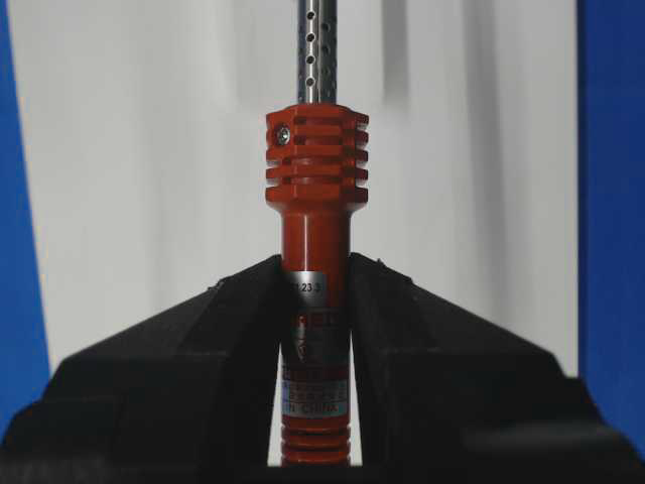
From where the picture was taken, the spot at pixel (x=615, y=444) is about 6.6 cm away.
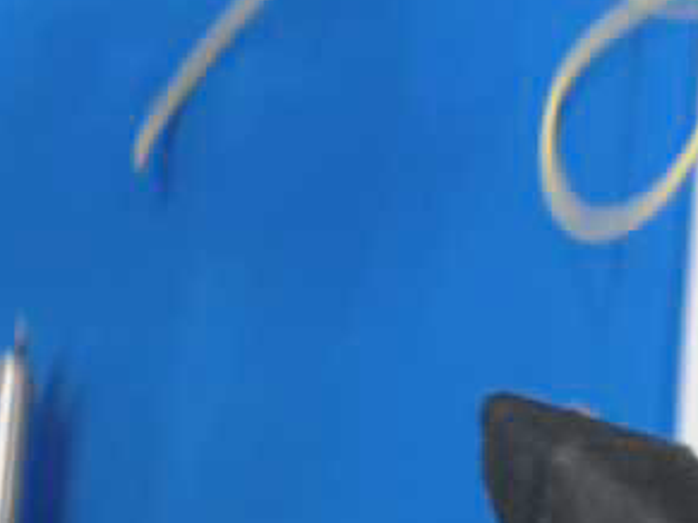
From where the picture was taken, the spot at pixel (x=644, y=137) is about 45.6 cm away.
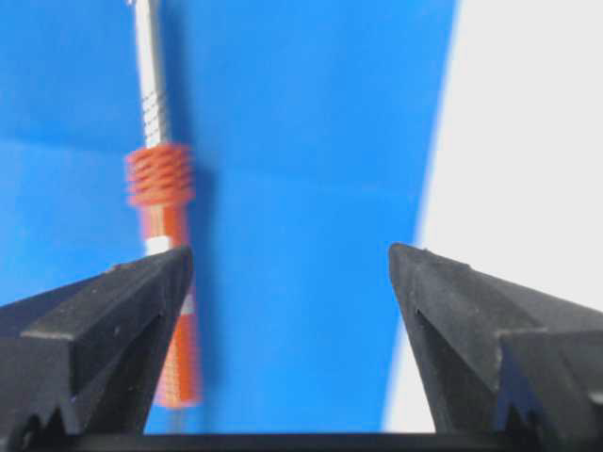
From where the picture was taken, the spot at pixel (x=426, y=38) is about 26.2 cm away.
